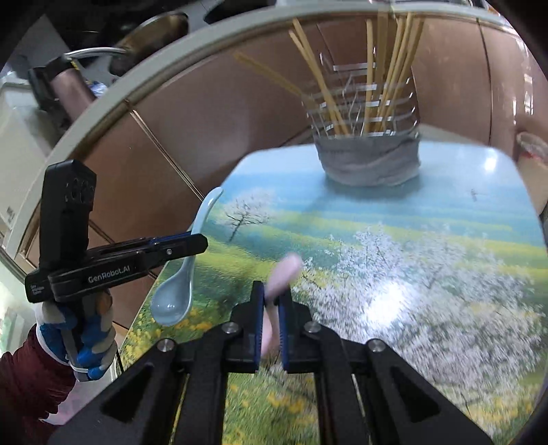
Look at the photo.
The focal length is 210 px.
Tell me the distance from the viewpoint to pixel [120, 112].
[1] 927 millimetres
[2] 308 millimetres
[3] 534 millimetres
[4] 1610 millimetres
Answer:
2
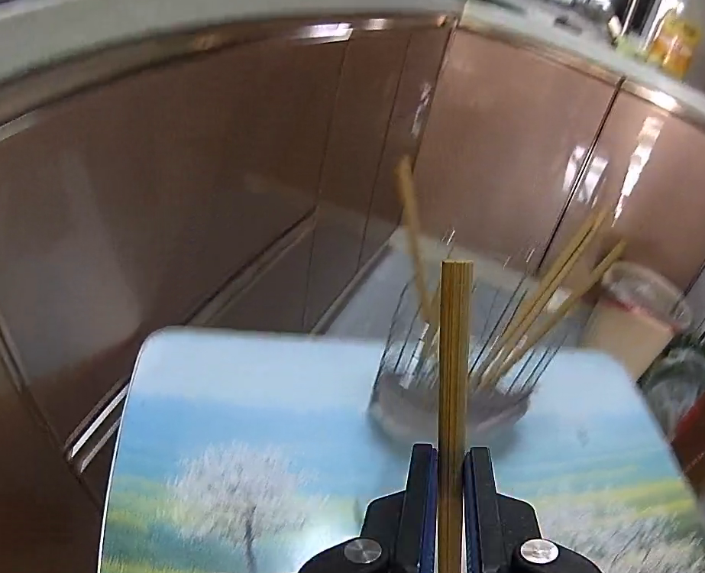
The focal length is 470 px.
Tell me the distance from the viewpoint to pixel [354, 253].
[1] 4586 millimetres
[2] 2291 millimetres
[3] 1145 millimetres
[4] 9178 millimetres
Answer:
3
